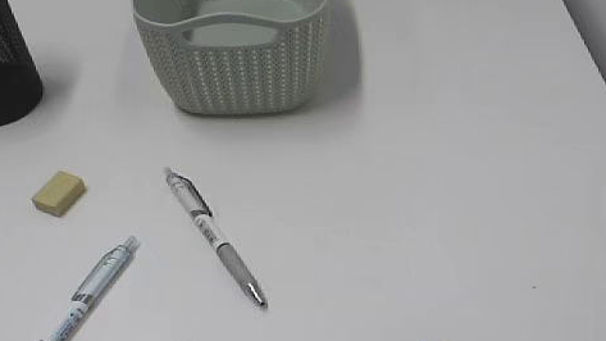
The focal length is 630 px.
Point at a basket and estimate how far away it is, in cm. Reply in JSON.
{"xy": [235, 48], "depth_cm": 45.3}
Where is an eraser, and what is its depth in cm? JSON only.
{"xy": [64, 189], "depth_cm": 45.4}
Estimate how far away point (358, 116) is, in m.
0.515
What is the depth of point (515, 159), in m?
0.481
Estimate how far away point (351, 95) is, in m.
0.531
